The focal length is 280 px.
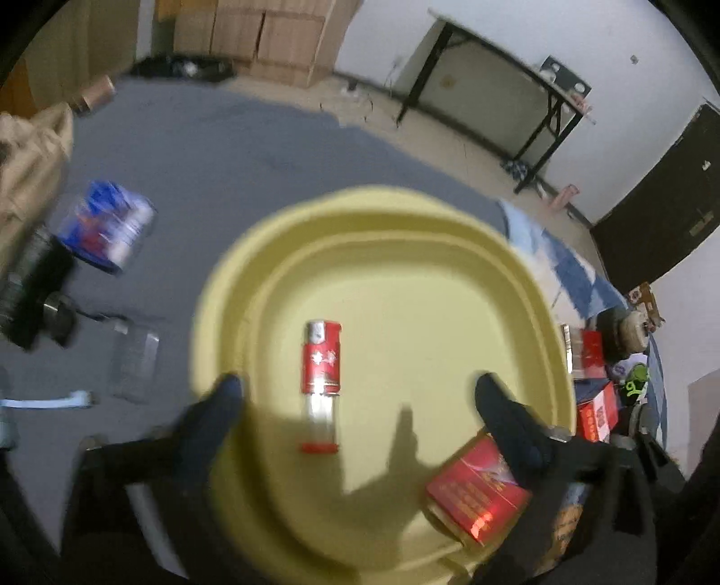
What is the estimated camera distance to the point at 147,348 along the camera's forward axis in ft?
0.43

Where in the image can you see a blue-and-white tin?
(108, 225)

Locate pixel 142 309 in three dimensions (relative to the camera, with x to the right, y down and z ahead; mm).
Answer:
(-139, 9, 139)

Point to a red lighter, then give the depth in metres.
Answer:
[321,373], 0.148 metres

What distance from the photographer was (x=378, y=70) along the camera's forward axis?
53.71 inches

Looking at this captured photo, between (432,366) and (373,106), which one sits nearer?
(432,366)

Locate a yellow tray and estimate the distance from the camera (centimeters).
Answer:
(518, 278), 20.7 centimeters

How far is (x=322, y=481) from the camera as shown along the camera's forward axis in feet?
0.42

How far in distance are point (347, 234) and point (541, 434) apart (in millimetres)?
151

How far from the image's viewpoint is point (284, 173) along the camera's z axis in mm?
213

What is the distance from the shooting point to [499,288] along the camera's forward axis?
8.09 inches

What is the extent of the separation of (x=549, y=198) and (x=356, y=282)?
210.9 centimetres

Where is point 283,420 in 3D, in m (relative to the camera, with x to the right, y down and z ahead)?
(-0.041, 0.068, 0.138)

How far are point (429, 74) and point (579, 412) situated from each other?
189.9 centimetres

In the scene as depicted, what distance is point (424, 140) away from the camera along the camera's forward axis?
130.7cm

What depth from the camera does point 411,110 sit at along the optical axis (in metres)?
1.48

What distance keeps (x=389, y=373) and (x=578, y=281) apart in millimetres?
307

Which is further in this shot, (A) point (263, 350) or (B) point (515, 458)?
(A) point (263, 350)

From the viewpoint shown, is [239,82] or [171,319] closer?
[171,319]

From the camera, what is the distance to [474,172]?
1320 mm
